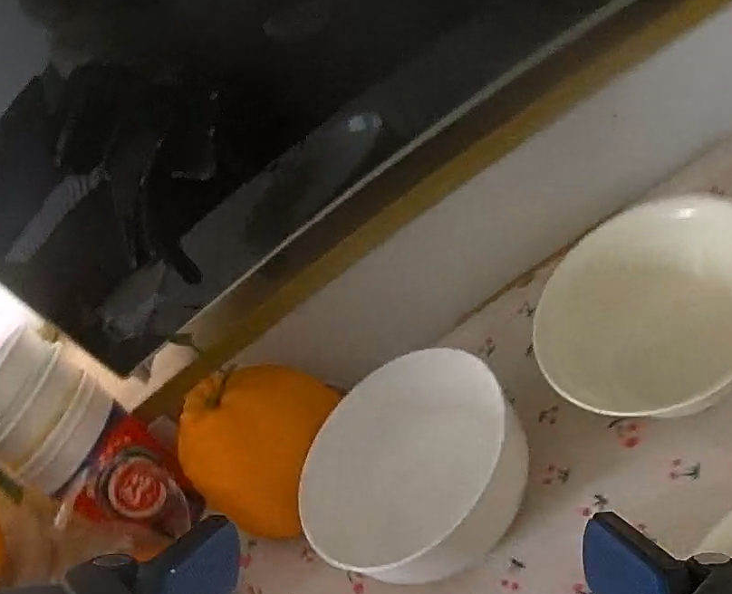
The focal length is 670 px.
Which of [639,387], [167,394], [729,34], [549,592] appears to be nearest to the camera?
[549,592]

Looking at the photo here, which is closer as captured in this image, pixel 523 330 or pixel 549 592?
pixel 549 592

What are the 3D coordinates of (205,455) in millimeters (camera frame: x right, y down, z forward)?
(-82, 78, 329)

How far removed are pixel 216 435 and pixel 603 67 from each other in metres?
0.280

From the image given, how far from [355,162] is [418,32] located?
6.7 cm

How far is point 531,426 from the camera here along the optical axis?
12.25 inches

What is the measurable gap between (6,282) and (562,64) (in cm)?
31.5

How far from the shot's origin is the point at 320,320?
0.405m

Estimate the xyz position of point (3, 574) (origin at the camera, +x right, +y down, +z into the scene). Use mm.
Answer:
(-181, 130, 277)

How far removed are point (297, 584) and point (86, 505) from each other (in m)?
0.135

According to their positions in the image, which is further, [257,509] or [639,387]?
[257,509]

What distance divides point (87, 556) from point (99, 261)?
0.507ft

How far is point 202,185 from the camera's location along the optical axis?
1.004 feet

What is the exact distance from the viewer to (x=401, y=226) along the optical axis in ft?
1.246

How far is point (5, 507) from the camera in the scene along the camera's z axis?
12.33 inches

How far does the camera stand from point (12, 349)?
35.0 centimetres

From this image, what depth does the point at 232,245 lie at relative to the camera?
32.4cm

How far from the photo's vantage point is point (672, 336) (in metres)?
0.291

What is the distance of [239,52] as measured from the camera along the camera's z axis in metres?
0.278

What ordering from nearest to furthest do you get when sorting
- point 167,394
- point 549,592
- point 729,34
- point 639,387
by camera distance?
point 549,592 → point 639,387 → point 729,34 → point 167,394

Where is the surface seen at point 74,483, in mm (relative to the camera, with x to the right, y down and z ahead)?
(-169, 103, 352)

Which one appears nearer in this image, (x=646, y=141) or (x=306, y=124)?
(x=306, y=124)

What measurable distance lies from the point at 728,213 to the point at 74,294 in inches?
12.27
